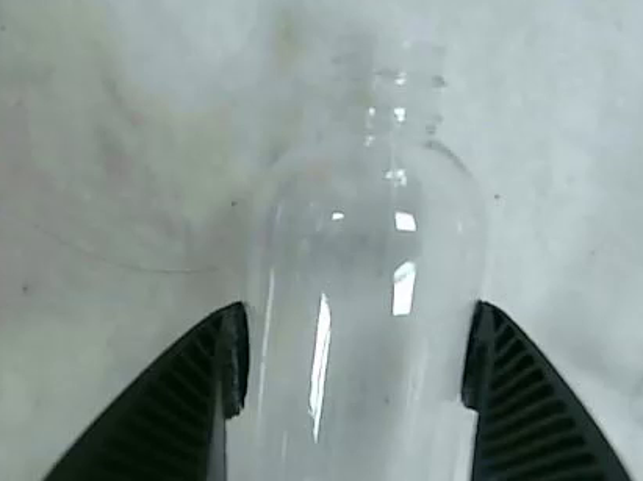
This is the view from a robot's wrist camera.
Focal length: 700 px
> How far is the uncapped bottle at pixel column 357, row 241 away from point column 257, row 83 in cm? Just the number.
3.7
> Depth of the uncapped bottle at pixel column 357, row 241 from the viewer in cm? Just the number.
14.3
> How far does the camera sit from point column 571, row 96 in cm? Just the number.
13.4
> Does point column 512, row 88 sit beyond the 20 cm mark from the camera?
No
